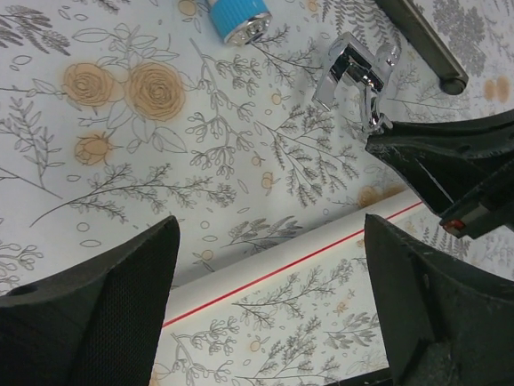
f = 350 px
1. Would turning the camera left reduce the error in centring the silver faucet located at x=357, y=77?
no
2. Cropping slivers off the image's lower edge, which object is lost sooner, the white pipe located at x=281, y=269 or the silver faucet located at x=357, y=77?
the white pipe
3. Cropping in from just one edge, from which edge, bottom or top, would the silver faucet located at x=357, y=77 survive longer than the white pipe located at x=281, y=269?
bottom
